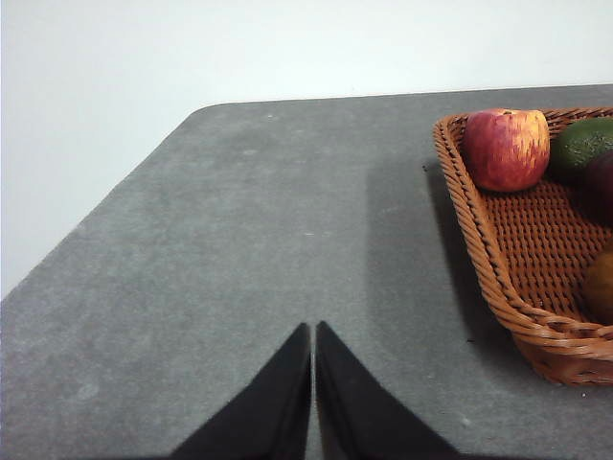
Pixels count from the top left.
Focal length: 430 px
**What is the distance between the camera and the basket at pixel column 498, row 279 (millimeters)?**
Estimated at 222mm.

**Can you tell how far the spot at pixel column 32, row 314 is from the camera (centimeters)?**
31.5cm from the camera.

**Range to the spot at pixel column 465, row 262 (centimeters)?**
Somewhere near 32.8cm.

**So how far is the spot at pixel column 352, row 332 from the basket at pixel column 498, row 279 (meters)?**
About 0.097m apart.

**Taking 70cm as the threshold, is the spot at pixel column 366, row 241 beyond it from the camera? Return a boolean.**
False

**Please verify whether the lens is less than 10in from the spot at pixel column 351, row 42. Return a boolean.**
False

